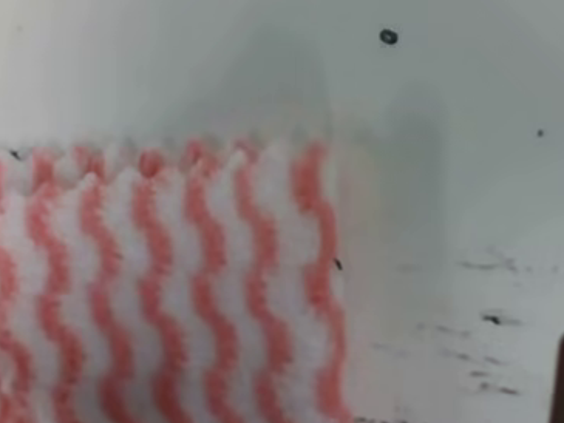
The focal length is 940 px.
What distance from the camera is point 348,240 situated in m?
0.205

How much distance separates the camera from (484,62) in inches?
7.56

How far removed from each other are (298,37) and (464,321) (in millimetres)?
71

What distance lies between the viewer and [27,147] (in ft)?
0.759

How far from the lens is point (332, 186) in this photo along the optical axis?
0.203m

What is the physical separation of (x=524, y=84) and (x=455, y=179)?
2.4 cm

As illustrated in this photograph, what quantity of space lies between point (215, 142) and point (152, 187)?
1.8 centimetres

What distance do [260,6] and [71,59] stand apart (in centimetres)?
5.0

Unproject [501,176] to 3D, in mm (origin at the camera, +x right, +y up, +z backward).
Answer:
(45, 7, -192)

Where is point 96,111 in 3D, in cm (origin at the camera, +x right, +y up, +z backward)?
(-4.4, 2.4, -22.4)

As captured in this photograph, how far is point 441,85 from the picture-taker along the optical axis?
0.641 ft

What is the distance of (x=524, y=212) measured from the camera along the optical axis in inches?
7.53

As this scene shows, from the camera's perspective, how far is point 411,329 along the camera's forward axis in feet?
0.660

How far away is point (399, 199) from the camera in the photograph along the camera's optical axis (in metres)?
0.200

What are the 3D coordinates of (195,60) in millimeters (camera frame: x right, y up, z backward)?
(-20, 35, -214)

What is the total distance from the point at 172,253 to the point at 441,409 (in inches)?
2.64

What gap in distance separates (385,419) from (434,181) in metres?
0.053

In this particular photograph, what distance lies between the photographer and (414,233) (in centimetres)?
19.9
